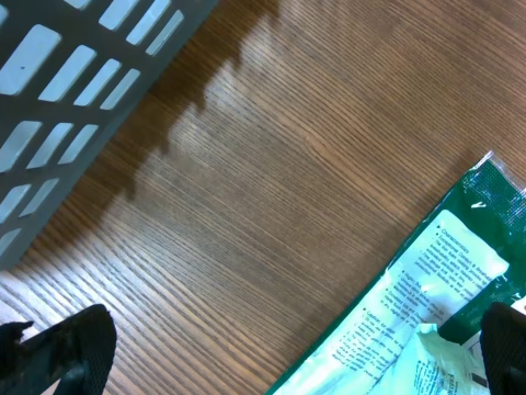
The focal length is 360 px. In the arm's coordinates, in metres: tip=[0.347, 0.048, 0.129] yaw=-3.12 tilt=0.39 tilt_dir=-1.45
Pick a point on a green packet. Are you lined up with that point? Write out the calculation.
Green packet: at (492, 250)
Spot straight below the gripper: (308, 235)
Error right in the picture ≈ 0.116 m
Error up in the picture ≈ -0.007 m
Picture right, in the arm's axes = (cos(yaw), sin(yaw)) = (cos(-3.12), sin(-3.12)) = (-1.000, -0.022)
Picture up, in the arm's axes = (-sin(yaw), cos(yaw)) = (0.022, -1.000)
Move = error right * picture right + error up * picture up = 0.116 * (-1.000, -0.022) + (-0.007) * (0.022, -1.000) = (-0.116, 0.004) m
Target = tip + move = (0.347, 0.048) + (-0.116, 0.004) = (0.231, 0.052) m
Distance to move = sqrt((-0.116)^2 + 0.004^2) = 0.116 m
Lined up (within 0.02 m)? 0.116 >= 0.02, so no
